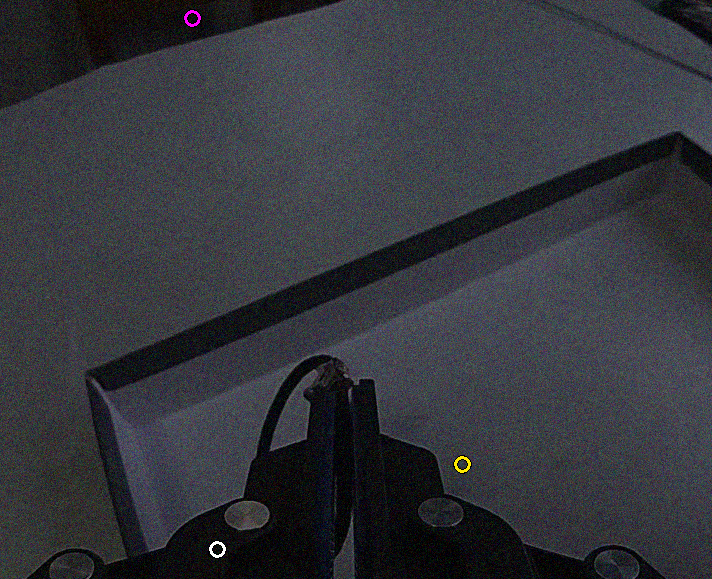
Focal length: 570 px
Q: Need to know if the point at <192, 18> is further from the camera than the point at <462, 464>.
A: yes
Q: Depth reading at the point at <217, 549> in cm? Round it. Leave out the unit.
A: 7
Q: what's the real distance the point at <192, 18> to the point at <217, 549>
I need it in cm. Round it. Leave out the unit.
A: 115
